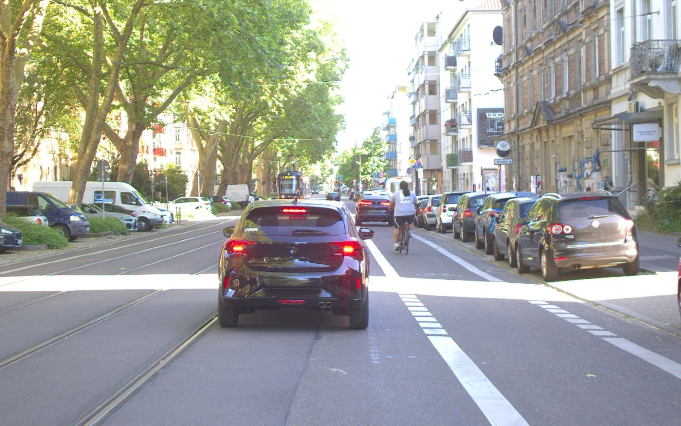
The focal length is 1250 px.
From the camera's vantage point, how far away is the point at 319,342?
1266cm

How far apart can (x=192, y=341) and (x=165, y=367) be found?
178 cm

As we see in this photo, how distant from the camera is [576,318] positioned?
52.3ft

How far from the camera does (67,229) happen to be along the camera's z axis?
42.8 m

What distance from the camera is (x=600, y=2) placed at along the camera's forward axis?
158ft

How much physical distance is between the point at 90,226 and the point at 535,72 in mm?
28539

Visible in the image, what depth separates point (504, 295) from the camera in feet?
63.1

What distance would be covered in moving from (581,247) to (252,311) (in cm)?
998

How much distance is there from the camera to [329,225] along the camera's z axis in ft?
44.2

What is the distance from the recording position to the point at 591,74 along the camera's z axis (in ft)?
170

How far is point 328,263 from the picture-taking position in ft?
43.4

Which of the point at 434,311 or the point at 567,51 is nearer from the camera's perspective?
the point at 434,311

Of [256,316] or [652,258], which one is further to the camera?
[652,258]

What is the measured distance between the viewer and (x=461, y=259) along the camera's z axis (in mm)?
29637

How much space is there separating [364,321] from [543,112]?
51027mm

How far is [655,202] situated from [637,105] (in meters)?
3.54

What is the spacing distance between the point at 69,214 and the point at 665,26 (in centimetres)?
2272

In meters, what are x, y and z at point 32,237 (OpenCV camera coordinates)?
(-9.57, 0.76, 38.73)

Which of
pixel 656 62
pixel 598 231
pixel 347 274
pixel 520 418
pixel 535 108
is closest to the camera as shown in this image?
pixel 520 418

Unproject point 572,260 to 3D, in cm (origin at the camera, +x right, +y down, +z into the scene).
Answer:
(413, 84, 2224)

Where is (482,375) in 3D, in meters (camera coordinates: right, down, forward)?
(1.21, 1.38, 10.66)

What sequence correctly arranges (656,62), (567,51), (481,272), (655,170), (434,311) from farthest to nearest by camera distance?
(567,51) > (655,170) > (656,62) > (481,272) > (434,311)

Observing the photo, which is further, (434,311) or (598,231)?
(598,231)
